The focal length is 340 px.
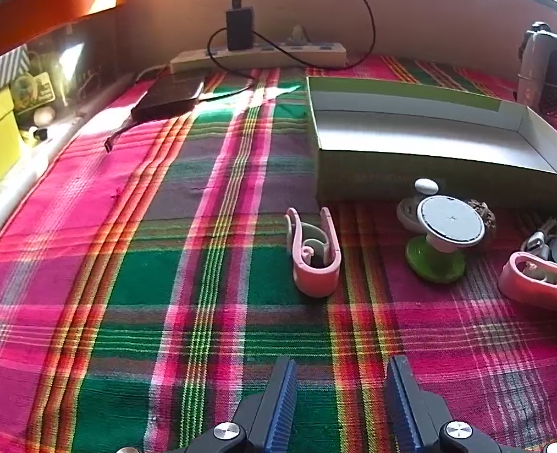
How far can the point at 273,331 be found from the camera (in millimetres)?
141

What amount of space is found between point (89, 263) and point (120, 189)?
74mm

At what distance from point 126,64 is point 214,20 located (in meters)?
0.178

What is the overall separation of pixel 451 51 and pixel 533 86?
253 mm

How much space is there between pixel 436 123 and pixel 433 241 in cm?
20.0

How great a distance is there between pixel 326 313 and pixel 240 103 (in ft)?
0.866

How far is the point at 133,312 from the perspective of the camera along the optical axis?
153 mm

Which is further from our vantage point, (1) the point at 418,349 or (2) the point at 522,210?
(2) the point at 522,210

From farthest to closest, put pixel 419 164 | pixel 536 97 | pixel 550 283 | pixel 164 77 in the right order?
pixel 164 77
pixel 536 97
pixel 419 164
pixel 550 283

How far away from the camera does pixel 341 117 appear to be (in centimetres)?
29.7

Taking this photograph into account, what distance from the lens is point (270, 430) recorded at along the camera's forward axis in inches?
2.88

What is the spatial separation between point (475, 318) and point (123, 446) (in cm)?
16.8

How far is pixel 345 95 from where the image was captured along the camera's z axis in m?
0.298

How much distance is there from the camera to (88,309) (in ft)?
0.513

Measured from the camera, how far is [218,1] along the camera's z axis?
48.8cm

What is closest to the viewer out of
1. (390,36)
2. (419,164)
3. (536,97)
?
(419,164)

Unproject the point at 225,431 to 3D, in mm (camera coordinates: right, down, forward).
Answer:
(-15, 49, 72)

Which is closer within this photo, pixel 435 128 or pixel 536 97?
pixel 435 128

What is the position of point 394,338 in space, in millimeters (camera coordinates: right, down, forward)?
(49, 48, 134)

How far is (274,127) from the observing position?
287 millimetres

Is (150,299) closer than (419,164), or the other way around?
(150,299)

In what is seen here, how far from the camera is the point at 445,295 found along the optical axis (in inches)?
5.86

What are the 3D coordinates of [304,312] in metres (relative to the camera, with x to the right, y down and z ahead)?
(0.011, 0.038, 0.147)
